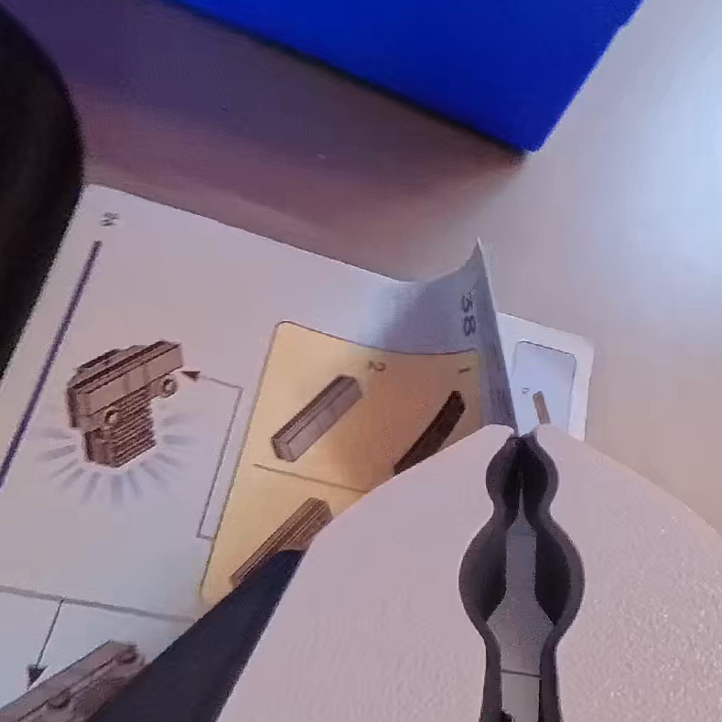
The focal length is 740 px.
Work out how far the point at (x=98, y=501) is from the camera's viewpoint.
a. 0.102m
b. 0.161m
b. 0.161m
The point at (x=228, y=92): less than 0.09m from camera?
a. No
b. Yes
a. No
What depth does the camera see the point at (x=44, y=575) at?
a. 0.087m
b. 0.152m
b. 0.152m
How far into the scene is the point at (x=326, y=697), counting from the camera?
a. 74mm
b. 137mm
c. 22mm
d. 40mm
a. 74mm
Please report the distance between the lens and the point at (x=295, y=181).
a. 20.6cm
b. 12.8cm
a. 20.6cm
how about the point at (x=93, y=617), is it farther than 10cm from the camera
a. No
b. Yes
b. Yes
